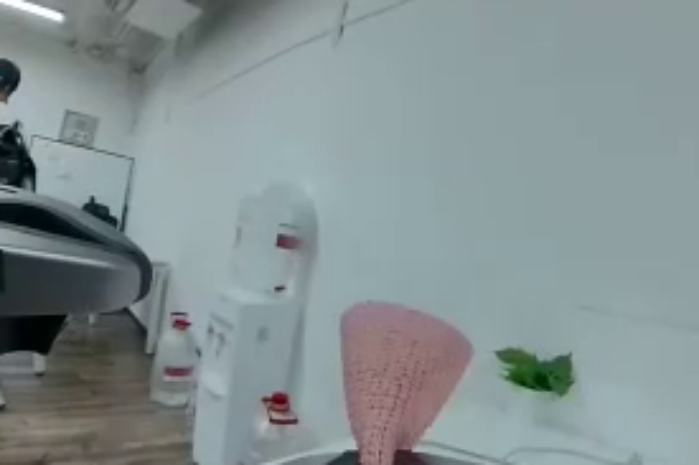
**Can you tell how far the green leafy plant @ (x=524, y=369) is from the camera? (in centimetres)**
Roughly 88.7 centimeters.

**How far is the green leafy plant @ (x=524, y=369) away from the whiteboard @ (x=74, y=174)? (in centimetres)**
Close to 468.0 centimeters.

